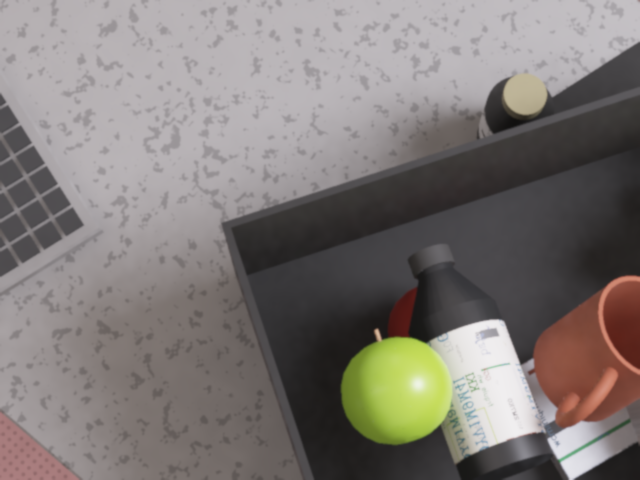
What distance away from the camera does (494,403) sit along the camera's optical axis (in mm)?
1108

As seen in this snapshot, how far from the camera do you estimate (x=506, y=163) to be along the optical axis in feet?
3.927

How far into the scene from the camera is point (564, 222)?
4.205 ft

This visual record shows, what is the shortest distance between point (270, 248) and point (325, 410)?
13.2 centimetres

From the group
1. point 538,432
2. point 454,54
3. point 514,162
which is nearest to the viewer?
point 538,432

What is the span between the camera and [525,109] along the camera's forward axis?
118.7cm

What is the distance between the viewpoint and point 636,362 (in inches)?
45.81

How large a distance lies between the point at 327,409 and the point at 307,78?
0.257 metres

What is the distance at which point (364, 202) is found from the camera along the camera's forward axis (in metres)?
1.169

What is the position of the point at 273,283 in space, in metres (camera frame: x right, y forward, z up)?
(-0.035, 1.273, -0.033)

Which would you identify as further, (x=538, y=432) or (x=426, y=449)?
(x=426, y=449)

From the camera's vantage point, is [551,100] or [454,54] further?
[454,54]

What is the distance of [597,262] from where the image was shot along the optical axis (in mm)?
1275

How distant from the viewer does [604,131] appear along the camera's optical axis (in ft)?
3.942

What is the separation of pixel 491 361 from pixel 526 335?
0.497 feet

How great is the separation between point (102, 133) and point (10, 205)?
0.091 m

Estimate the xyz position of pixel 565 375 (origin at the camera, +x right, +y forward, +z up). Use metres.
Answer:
(0.162, 1.123, -0.089)
